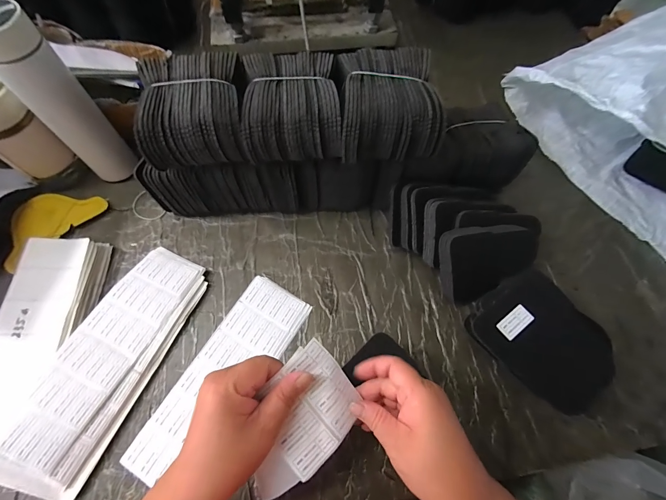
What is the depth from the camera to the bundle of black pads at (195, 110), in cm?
37.3
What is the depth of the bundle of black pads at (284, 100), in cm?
37.8
